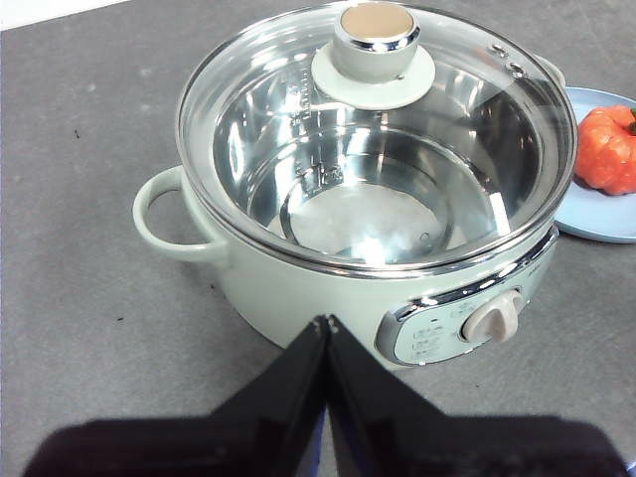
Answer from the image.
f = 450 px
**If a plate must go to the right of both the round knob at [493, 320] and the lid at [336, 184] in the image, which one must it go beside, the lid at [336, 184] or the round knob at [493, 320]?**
the round knob

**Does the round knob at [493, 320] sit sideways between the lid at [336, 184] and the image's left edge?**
no

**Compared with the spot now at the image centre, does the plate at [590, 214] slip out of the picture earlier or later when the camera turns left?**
earlier

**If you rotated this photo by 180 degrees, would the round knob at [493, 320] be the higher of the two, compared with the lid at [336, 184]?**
yes

